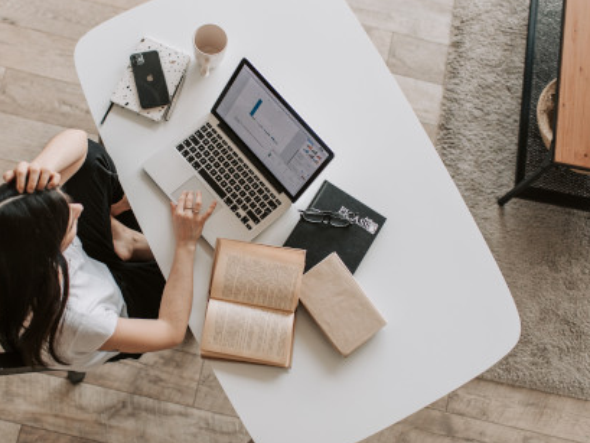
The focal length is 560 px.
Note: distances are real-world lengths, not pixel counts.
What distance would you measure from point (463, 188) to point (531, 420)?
82 centimetres

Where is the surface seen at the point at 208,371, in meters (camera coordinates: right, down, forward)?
(-0.29, 0.50, 1.83)

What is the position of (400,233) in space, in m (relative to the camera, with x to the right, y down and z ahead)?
(0.24, 0.03, 1.28)

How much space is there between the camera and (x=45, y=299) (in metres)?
0.98

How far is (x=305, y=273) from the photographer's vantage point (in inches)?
47.9

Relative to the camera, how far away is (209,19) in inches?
53.3

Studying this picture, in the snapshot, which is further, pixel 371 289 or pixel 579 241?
pixel 579 241

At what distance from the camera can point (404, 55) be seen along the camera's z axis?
2.18 metres

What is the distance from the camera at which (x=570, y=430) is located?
192 centimetres

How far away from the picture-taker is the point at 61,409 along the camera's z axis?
175 cm

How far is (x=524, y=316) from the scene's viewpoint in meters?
1.99

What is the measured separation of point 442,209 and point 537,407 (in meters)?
1.02

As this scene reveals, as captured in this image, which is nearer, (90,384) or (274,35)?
(274,35)

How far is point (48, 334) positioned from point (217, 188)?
0.47 metres

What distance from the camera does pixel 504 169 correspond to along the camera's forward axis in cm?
212

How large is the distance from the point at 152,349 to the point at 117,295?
0.57 ft

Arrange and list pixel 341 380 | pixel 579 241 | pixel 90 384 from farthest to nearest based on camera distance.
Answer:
pixel 579 241 → pixel 90 384 → pixel 341 380

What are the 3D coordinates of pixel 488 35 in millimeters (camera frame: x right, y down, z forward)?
(751, -726, 2232)

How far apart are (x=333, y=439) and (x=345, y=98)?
763mm

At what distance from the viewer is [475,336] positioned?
1.25 metres

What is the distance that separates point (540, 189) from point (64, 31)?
187cm

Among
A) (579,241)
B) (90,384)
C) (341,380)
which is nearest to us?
(341,380)

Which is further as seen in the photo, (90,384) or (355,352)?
(90,384)
